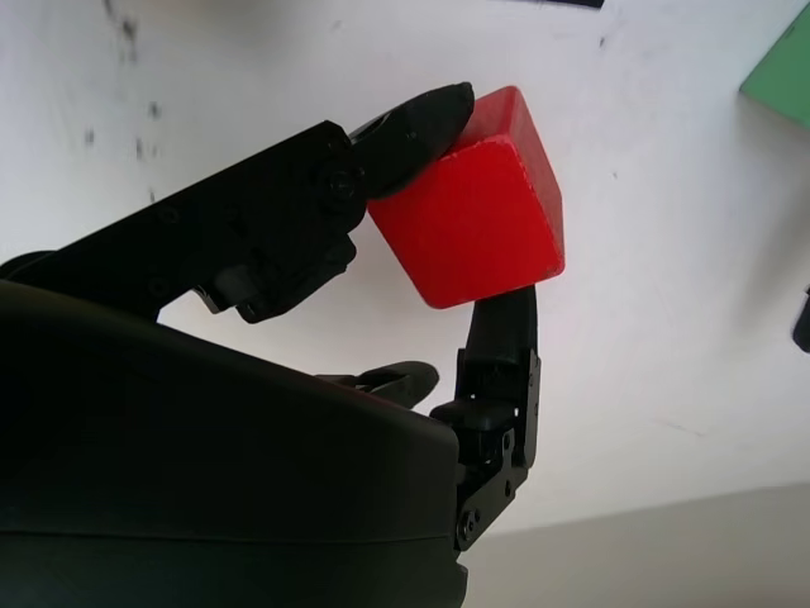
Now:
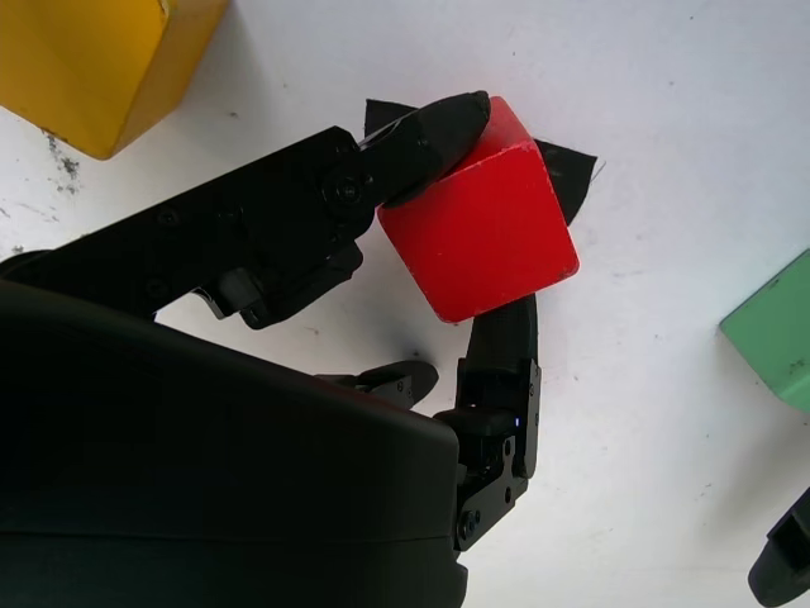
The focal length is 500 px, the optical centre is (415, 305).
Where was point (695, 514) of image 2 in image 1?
[721, 297]
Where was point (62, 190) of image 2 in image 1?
[124, 58]
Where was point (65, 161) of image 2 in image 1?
[123, 22]
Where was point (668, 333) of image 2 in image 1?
[694, 110]
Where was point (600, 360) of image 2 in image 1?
[634, 150]
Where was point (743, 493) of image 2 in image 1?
[762, 266]
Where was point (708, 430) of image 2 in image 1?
[730, 206]
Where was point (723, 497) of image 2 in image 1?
[744, 274]
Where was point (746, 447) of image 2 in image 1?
[764, 218]
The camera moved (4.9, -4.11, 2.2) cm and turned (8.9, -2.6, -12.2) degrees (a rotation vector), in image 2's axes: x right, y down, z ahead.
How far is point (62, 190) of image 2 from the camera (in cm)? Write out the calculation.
Same point in image 1: (124, 58)
Lens distortion: small
With the camera's turn undone = (124, 58) rotated by (-8.9, 2.6, 12.2) degrees = (217, 105)
Shift in x = 217 − 62 = 155 px
Pixels from centre = 217 − 415 = -198 px
Depth = (focal length × move right − pixels from centre × move ahead) / shift = (500 × 4.9 − (-198) × 2.2) / 155 = (2450 − (-435.6)) / 155 = 2885.6 / 155 = 18.6 cm
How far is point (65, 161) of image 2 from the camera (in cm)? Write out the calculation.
Same point in image 1: (123, 22)
Lens distortion: small
With the camera's turn undone = (123, 22) rotated by (-8.9, 2.6, 12.2) degrees = (225, 75)
Shift in x = 225 − 65 = 160 px
Pixels from centre = 225 − 415 = -190 px
Depth = (focal length × move right − pixels from centre × move ahead) / shift = (500 × 4.9 − (-190) × 2.2) / 160 = (2450 − (-418)) / 160 = 2868 / 160 = 17.9 cm
